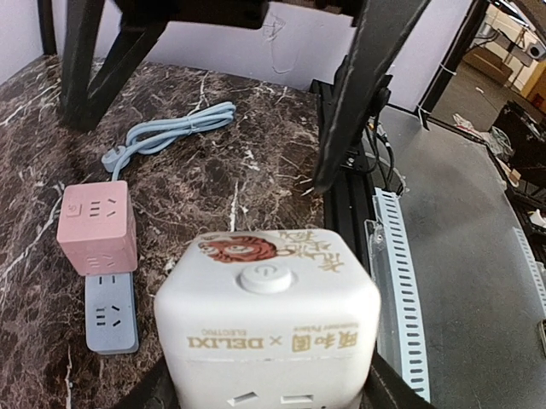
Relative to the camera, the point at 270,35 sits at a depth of 57.0 cm.
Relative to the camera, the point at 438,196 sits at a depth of 46.3 cm.
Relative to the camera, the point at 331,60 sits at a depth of 60.7 cm.
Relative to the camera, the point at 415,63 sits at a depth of 56.8 cm.
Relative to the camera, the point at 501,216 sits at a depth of 48.5 cm.
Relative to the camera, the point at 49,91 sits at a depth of 43.2 cm.
